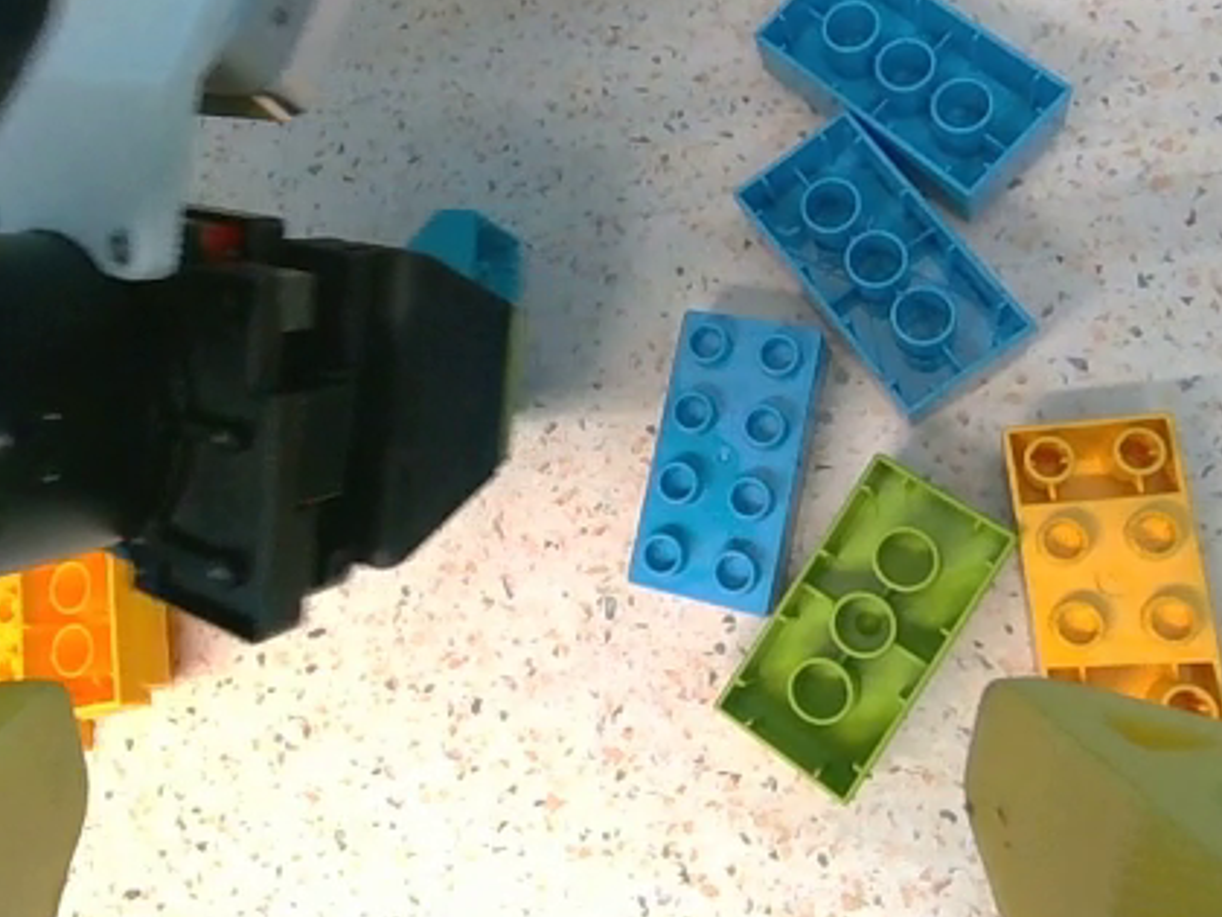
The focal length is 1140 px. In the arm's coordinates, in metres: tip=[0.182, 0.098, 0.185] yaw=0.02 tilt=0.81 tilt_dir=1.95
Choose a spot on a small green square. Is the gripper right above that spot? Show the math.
Small green square: pixel (865, 624)
Spot straight below the gripper: (791, 680)
Error right in the image: about 0.016 m
Error up in the image: about 0.011 m
Image right, in the arm's axes = (cos(yaw), sin(yaw)) = (cos(0.02), sin(0.02)) = (1.000, 0.020)
Image up, in the arm's axes = (-sin(yaw), cos(yaw)) = (-0.020, 1.000)
Move = error right * image right + error up * image up = 0.016 * (1.000, 0.020) + 0.011 * (-0.020, 1.000) = (0.016, 0.011) m
Target = tip + move = (0.182, 0.098) + (0.016, 0.011) = (0.198, 0.109) m
Length of the move = sqrt(0.016^2 + 0.011^2) = 0.019 m
Lined up (within 0.02 m)? 0.019 < 0.02, so yes
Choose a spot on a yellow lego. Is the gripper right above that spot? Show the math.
Yellow lego: pixel (1112, 557)
Spot straight below the gripper: (791, 680)
Error right in the image: about 0.063 m
Error up in the image: about 0.022 m
Image right, in the arm's axes = (cos(yaw), sin(yaw)) = (cos(0.02), sin(0.02)) = (1.000, 0.020)
Image up, in the arm's axes = (-sin(yaw), cos(yaw)) = (-0.020, 1.000)
Move = error right * image right + error up * image up = 0.063 * (1.000, 0.020) + 0.022 * (-0.020, 1.000) = (0.063, 0.023) m
Target = tip + move = (0.182, 0.098) + (0.063, 0.023) = (0.245, 0.121) m
Length of the move = sqrt(0.063^2 + 0.023^2) = 0.067 m
Lined up (within 0.02 m)? 0.067 >= 0.02, so no
